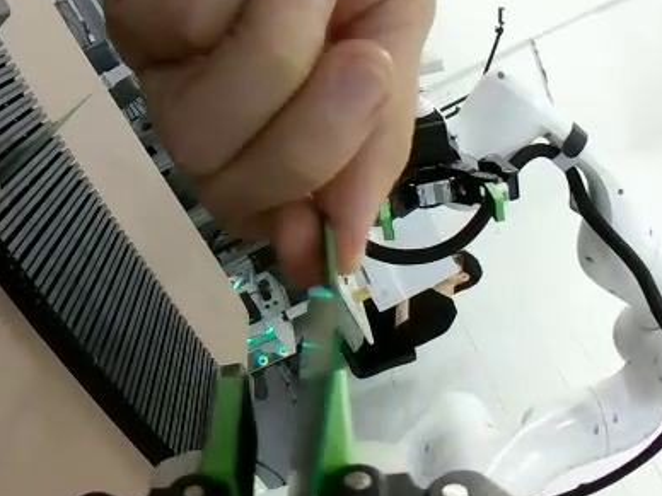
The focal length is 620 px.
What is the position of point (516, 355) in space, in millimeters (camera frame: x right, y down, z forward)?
(1150, 660, 3679)

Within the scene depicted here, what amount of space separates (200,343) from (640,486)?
9.057 ft

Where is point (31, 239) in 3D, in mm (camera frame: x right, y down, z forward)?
(-215, -6, 410)

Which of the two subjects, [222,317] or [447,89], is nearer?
[222,317]

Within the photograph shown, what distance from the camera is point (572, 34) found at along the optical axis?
13.293 feet

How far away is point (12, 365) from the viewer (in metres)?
0.36

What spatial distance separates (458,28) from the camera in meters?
4.03

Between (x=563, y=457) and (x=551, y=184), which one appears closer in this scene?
(x=563, y=457)

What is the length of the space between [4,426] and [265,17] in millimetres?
307

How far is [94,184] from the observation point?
1.949 feet

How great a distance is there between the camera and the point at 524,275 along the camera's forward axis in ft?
13.76

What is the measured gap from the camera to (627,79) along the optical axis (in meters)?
4.24

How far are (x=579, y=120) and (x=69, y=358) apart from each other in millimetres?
4641

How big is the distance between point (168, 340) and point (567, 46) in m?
4.29

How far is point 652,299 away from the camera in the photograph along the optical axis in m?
0.68

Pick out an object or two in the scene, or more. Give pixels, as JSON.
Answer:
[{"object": "PCB", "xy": [326, 268]}]

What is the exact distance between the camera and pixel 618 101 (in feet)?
14.25

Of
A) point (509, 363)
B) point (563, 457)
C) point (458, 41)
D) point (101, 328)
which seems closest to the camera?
point (101, 328)
